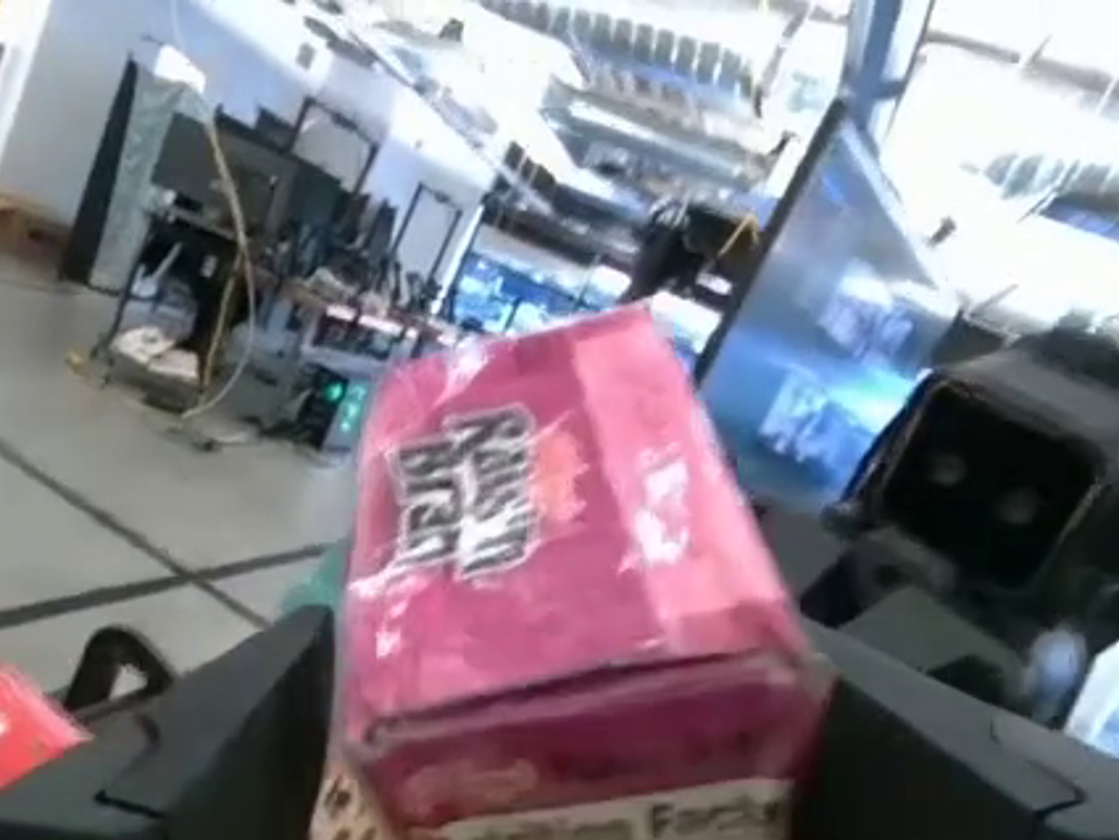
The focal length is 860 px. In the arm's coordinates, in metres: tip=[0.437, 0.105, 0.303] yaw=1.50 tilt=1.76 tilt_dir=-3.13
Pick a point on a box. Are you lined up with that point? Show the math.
Box: at (562, 580)
Going straight down, the gripper lands at: (529, 632)
Offset right in the picture ≈ -0.004 m
Offset up in the picture ≈ -0.023 m (measured parallel to the ground, though from here the point appears above the landing spot)
Picture right, in the arm's axes = (cos(yaw), sin(yaw)) = (cos(1.50), sin(1.50)) = (0.071, 0.997)
Picture up, in the arm's axes = (-sin(yaw), cos(yaw)) = (-0.997, 0.071)
Move = offset right × picture right + offset up × picture up = -0.004 × (0.071, 0.997) + (-0.023) × (-0.997, 0.071) = (0.023, -0.006) m
New position = tip + move = (0.437, 0.105) + (0.023, -0.006) = (0.460, 0.099) m
Length of the move = √(0.023² + (-0.006)²) = 0.024 m
Lined up (within 0.02 m)? 0.024 ≥ 0.02, so no
